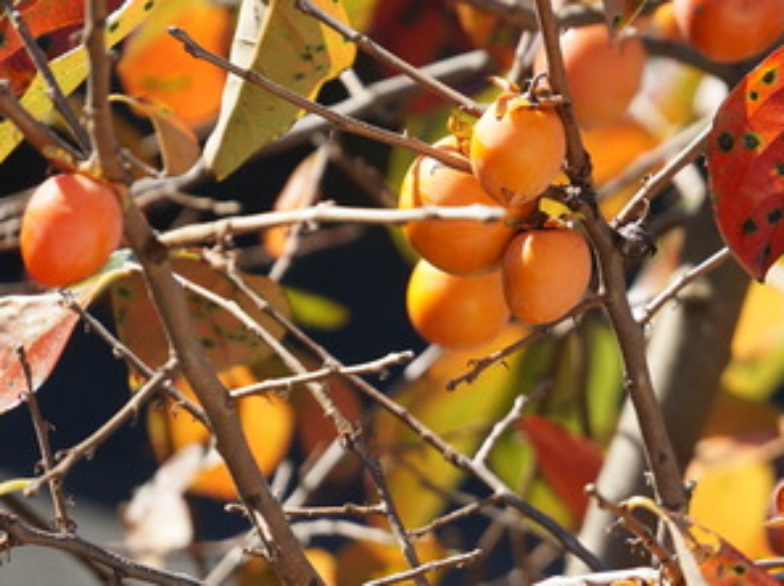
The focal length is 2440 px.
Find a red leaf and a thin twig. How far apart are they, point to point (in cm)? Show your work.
Red leaf: at (782, 146), depth ≈ 74.4 cm
Thin twig: at (320, 109), depth ≈ 69.7 cm
Offset across the image ≈ 13.7 cm
Depth offset = 74.4 − 69.7 = 4.7 cm
Distance = √(offset across the image² + depth offset²) = √(13.7² + 4.7²) = 14.5 cm
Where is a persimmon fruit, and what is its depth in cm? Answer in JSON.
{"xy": [452, 233], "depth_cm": 72.0}
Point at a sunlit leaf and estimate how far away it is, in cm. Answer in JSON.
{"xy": [62, 38], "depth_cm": 78.6}
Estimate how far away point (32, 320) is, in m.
0.756
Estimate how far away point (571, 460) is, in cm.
108.2
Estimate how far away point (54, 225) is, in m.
0.644
